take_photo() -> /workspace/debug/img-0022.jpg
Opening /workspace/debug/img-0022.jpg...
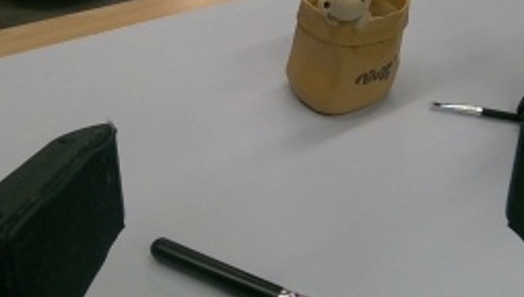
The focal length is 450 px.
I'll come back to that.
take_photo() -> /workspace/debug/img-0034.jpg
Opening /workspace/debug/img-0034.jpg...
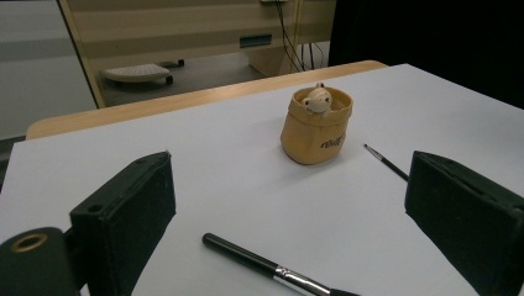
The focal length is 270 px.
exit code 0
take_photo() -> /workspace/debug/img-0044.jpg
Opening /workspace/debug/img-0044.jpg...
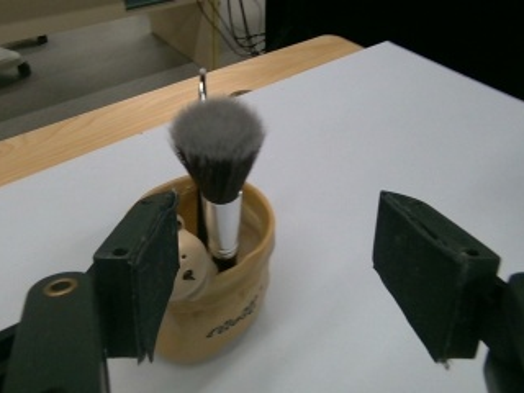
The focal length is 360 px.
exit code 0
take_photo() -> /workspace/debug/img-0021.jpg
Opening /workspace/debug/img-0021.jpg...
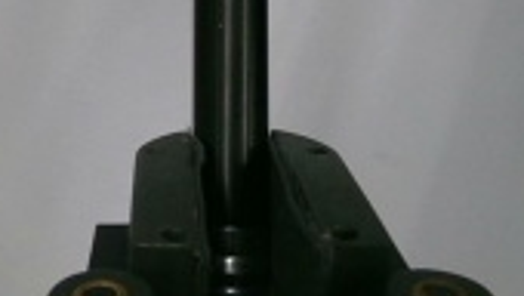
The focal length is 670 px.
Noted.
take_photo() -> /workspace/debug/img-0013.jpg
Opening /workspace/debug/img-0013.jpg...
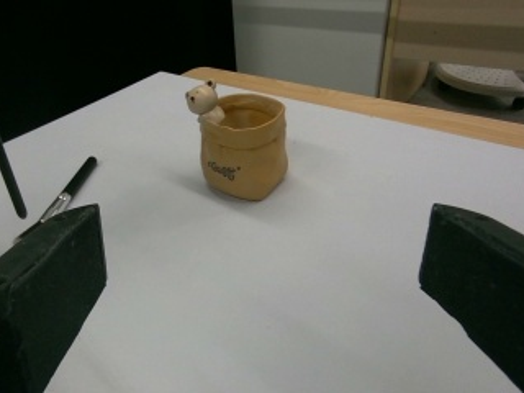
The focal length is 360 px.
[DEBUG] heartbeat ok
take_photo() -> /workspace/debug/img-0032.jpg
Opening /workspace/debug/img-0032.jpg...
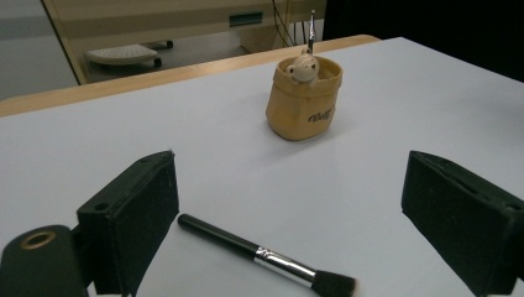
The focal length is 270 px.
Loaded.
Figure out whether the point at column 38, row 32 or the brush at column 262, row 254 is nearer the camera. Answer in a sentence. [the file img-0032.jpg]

It looks like the brush at column 262, row 254 is nearer.

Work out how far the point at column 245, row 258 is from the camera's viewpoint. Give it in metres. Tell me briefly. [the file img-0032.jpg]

Depth: 0.210 meters.

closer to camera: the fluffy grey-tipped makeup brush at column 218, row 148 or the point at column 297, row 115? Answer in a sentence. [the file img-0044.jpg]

The fluffy grey-tipped makeup brush at column 218, row 148 is closer.

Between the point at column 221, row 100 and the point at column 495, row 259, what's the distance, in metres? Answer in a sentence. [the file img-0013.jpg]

It's about 0.292 meters.

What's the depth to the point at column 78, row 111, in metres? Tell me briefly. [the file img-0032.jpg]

Approximately 0.352 meters.

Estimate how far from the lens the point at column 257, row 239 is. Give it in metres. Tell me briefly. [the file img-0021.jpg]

Approximately 0.089 meters.

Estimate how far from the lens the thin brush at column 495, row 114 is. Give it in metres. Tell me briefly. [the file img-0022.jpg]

0.328 meters.

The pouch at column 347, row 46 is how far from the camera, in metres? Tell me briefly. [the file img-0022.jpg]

0.291 meters or so.

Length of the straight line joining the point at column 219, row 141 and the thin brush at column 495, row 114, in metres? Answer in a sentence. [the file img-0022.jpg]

My estimate is 0.205 meters.

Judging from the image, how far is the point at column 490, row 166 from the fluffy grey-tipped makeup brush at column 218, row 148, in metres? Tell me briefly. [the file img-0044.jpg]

About 0.343 meters.

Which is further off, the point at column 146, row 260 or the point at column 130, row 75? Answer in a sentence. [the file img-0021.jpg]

The point at column 130, row 75 is the more distant one.

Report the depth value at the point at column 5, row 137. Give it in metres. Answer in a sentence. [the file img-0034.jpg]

The point at column 5, row 137 sits about 1.156 meters away.

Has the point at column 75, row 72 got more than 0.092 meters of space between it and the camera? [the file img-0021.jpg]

Yep

